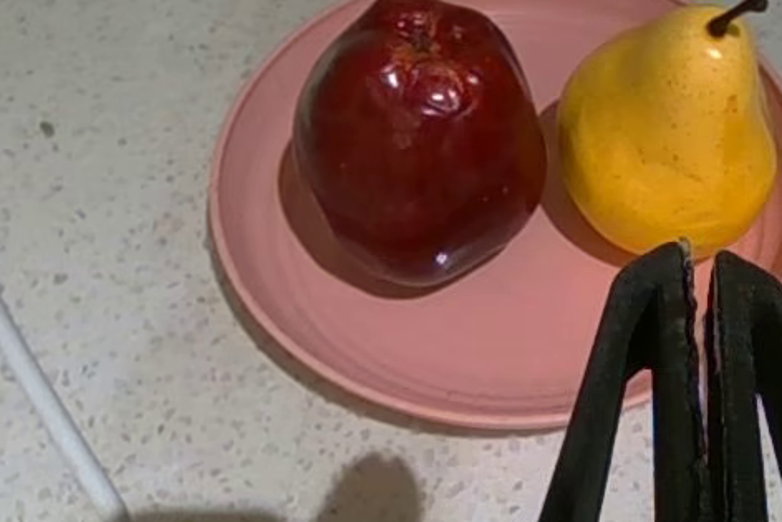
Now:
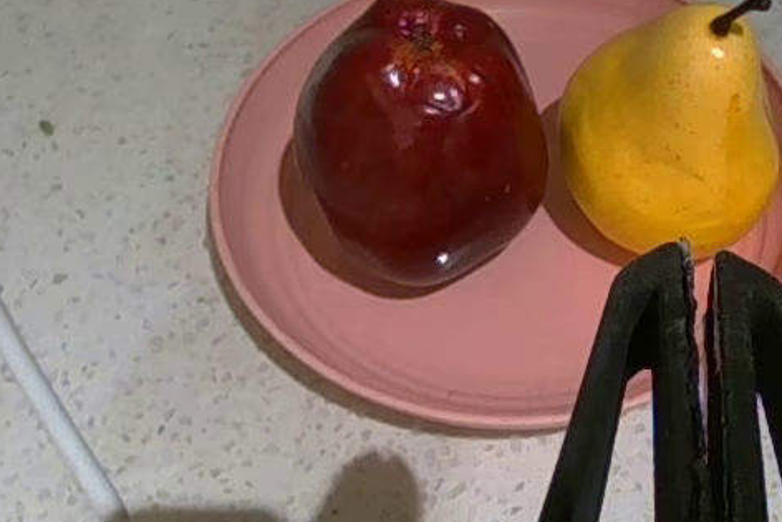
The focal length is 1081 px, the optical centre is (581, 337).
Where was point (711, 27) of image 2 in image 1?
[708, 28]
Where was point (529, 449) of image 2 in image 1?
[527, 449]
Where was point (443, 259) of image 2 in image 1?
[441, 259]
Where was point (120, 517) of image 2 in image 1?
[120, 517]
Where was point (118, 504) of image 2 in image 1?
[118, 504]
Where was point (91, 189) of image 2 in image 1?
[92, 190]
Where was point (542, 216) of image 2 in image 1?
[540, 216]
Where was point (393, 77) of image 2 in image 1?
[392, 78]
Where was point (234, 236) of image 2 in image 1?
[234, 236]
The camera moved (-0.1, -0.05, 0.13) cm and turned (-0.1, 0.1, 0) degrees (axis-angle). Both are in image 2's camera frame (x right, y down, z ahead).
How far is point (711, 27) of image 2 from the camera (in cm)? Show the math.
Same point in image 1: (708, 28)
Lens distortion: small
Corrected for the turn = (708, 28) rotated by (0.1, -0.1, 0) degrees = (706, 26)
Shift in x = 706 − 711 = -5 px, too small to triangulate
Estimated depth ≈ 29.8 cm
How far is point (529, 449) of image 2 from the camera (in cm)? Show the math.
Same point in image 1: (527, 449)
Lens distortion: small
Corrected for the turn = (527, 449) rotated by (0.1, -0.1, 0) degrees = (525, 447)
Shift in x = 525 − 529 = -4 px, too small to triangulate
Estimated depth ≈ 32.4 cm
